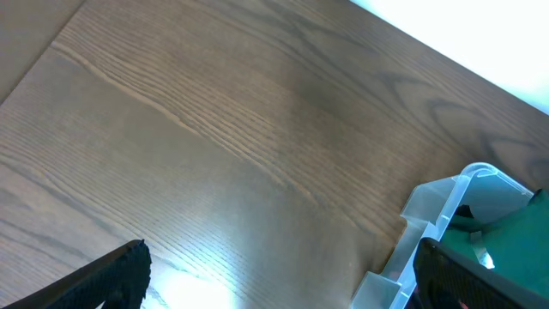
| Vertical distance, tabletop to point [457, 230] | 2.3 cm. |
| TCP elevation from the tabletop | 35.2 cm. |
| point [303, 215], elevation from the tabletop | 0.0 cm. |
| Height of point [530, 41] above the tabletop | 10.0 cm. |
